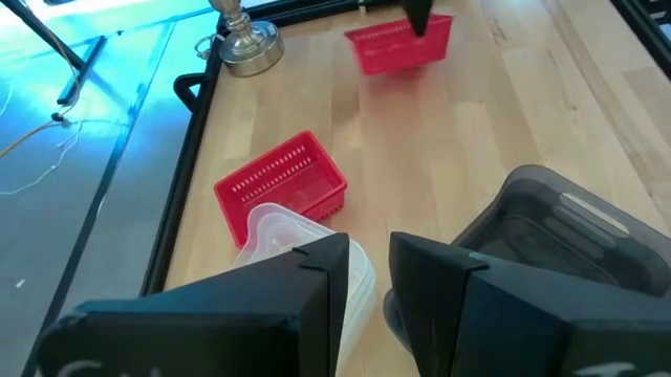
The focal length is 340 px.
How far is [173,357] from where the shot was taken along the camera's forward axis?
0.121ft

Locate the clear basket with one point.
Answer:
[275,230]

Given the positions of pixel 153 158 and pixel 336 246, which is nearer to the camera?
pixel 336 246

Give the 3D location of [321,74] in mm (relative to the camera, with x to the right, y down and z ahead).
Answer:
(-32, -224, 649)

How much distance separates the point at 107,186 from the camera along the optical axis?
6.370 feet

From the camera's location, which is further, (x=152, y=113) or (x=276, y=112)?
(x=152, y=113)

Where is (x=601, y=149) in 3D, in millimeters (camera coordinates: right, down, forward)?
(340, -55, 434)

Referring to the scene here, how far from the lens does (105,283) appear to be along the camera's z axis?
158.0 cm

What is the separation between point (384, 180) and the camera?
0.483 meters

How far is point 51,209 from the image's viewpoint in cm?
193.0

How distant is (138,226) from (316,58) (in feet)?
4.914

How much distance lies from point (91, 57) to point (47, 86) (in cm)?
41.0

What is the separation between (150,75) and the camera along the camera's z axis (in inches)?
98.07

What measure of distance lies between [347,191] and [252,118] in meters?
0.257

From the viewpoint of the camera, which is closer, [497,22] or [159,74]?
[497,22]

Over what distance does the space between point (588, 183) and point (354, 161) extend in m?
0.303

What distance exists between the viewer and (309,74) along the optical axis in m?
0.658

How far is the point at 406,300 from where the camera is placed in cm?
9.1
